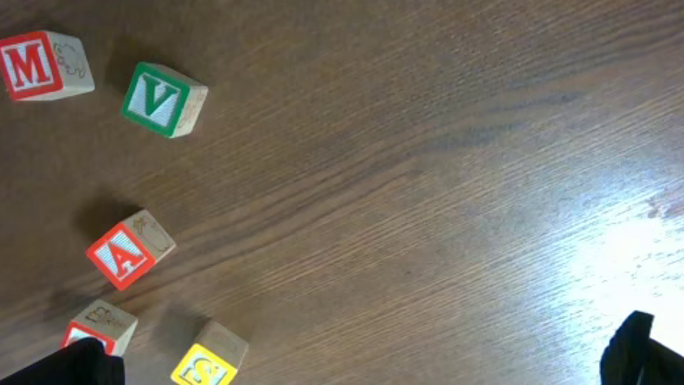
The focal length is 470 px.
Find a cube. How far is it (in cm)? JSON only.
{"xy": [43, 63], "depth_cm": 23.7}
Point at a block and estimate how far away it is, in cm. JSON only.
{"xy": [164, 98], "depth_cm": 23.9}
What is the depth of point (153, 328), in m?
0.303
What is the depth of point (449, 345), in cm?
29.9
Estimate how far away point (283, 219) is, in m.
0.283
